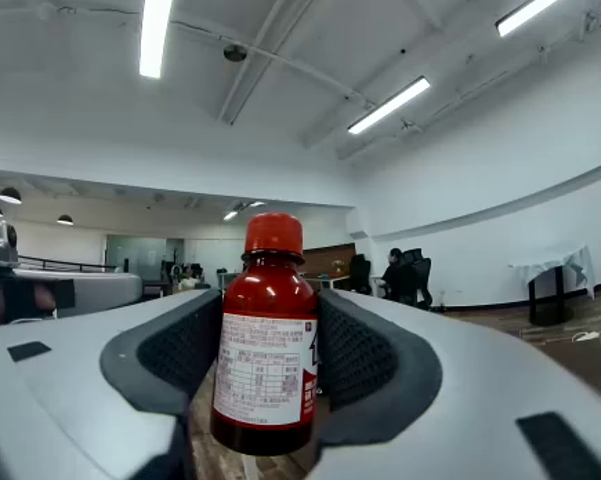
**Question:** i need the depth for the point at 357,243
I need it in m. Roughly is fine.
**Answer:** 4.63m

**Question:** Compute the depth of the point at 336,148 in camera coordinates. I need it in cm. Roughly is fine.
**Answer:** 416cm

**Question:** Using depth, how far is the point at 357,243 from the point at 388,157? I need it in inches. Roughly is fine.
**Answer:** 75in

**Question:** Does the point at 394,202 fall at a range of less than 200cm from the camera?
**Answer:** No

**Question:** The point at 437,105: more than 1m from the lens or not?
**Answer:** Yes

